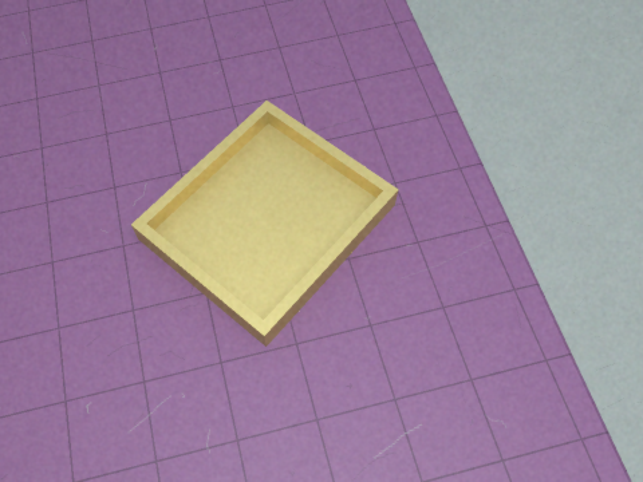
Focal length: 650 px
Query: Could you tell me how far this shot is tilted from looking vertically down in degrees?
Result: 27°
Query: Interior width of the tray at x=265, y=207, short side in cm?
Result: 6.0 centimeters
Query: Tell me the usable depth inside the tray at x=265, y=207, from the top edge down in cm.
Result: 0.8 centimeters
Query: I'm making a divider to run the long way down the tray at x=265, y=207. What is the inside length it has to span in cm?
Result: 7.0 centimeters
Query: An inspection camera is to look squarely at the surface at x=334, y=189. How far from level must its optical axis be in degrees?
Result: 90°
